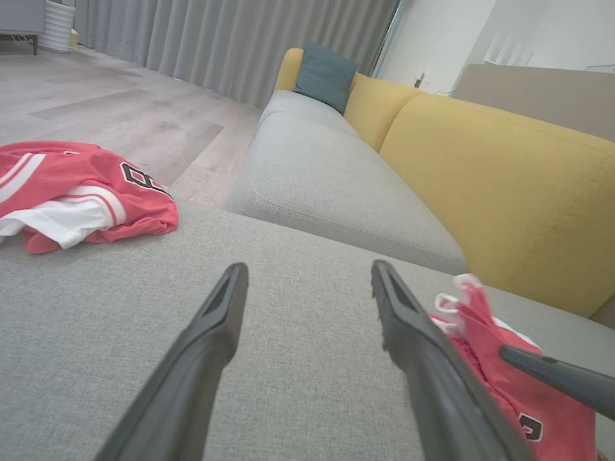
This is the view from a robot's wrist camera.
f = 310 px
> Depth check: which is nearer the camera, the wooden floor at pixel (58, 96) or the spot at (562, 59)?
the spot at (562, 59)
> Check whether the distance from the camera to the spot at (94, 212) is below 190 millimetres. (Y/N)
N
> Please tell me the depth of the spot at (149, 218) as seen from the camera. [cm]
31.7 centimetres
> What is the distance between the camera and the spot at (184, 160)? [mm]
1518 millimetres
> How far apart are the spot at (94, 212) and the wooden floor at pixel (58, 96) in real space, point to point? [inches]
76.7 inches
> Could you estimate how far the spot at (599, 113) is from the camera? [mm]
899 millimetres
